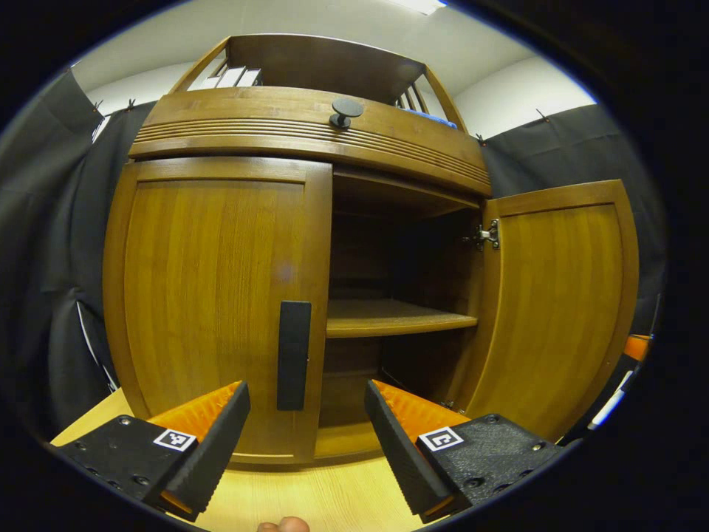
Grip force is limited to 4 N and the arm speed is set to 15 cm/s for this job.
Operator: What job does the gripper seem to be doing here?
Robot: It seems to be opening or closing the doors of a wooden cabinet.
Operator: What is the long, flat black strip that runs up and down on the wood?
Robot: It looks like a handle on the cabinet's closed door.
Operator: Depth reading at the black vertical handle near x=294, y=355?
Robot: 0.213 m
Operator: depth of the round black knob near x=346, y=111
Robot: 0.227 m
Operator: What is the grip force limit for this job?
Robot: 4 N
Operator: Which is the more distant of the spot at x=285, y=92 and the spot at x=356, y=378?
Robot: the spot at x=356, y=378
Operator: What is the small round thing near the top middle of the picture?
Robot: It is a dark knob on the front of a drawer.
Operator: Tell me whether the wooden shoe cabinet near x=296, y=122 is closer to the camera than the spot at x=421, y=197.
Robot: yes
